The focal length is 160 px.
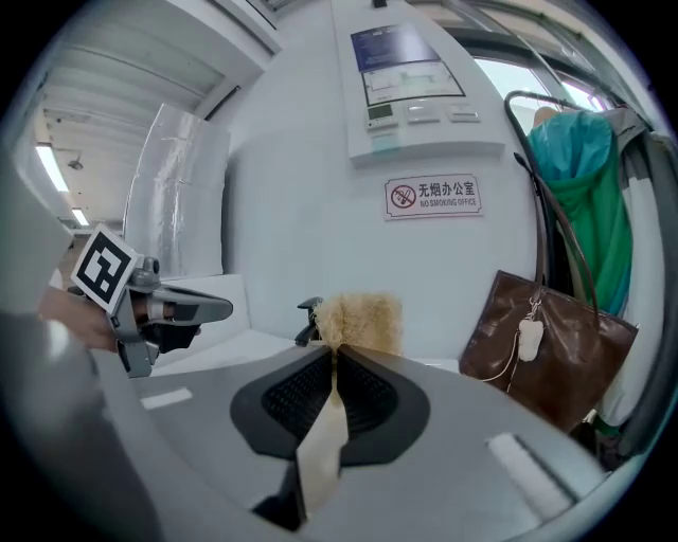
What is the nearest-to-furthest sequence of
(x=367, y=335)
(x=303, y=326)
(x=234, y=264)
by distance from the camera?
(x=367, y=335) < (x=303, y=326) < (x=234, y=264)

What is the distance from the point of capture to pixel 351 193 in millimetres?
435

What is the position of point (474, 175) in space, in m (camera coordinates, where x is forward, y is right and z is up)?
(0.303, 0.352, 0.241)

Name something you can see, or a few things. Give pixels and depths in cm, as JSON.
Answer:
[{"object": "fluffy yellowish sponge", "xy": [359, 318], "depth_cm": 11.5}]

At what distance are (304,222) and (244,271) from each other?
34.5 cm

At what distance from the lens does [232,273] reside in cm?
64.1

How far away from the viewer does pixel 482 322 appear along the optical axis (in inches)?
11.72

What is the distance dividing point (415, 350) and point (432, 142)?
1.769ft

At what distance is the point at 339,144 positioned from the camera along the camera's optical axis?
0.437 m

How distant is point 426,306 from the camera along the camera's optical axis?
0.367 meters

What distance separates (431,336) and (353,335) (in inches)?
14.21

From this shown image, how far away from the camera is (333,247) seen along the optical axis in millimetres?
462

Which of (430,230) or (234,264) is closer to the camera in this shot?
(430,230)

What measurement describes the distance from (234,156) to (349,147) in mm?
668

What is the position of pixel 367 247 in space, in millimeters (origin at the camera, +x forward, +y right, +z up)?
(424, 80, 57)

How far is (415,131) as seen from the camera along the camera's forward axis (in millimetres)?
311

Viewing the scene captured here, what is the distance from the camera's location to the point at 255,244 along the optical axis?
0.579 metres
